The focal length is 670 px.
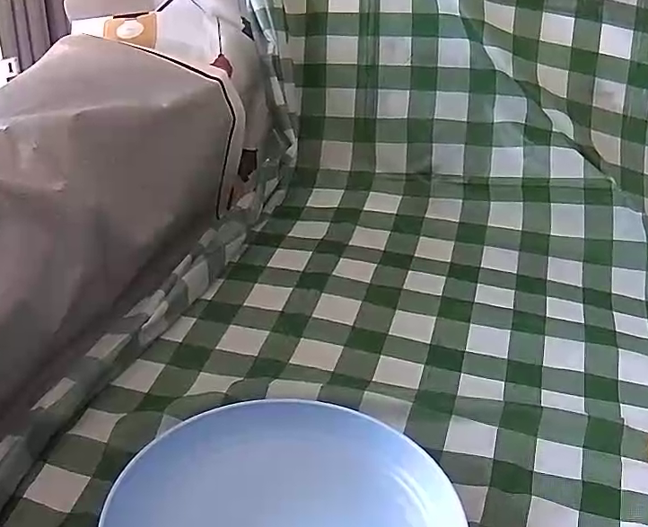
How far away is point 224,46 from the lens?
0.650 metres

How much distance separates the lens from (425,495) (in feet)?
1.173

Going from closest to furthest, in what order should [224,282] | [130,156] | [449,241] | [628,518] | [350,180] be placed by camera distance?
1. [628,518]
2. [130,156]
3. [224,282]
4. [449,241]
5. [350,180]

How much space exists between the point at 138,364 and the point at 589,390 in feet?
1.086

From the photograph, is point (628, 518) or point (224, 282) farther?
point (224, 282)

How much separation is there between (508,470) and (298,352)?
0.576ft

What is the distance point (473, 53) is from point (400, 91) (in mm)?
85

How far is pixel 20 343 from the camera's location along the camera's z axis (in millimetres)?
390

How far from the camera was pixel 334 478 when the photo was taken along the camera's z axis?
377 mm

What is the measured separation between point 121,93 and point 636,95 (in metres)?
0.481

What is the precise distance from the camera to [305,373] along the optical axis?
1.530ft

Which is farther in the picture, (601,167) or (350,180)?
(350,180)

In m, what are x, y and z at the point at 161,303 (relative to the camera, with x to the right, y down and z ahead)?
(-0.123, 0.028, 0.498)

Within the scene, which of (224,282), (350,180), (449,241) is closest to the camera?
(224,282)

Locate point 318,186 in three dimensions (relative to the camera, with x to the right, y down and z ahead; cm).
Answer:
(-0.6, -8.1, 69.9)

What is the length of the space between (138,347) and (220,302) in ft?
0.283

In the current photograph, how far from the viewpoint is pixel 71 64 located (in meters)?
0.550

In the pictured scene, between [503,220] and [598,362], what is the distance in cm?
19.0

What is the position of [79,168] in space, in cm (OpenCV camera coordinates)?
(-17.2, -7.3, 45.5)

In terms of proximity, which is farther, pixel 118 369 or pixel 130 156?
pixel 130 156

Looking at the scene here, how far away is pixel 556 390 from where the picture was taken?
46.2 centimetres

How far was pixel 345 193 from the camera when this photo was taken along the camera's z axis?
0.685 m

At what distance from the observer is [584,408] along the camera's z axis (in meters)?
0.444
